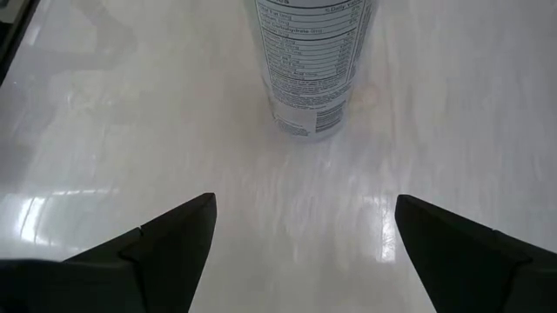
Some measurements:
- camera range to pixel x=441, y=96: 8 inches.
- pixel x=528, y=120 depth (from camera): 8 inches.
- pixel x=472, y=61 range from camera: 9 inches.
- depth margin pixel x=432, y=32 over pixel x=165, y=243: 6 inches.
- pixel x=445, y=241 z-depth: 3 inches.
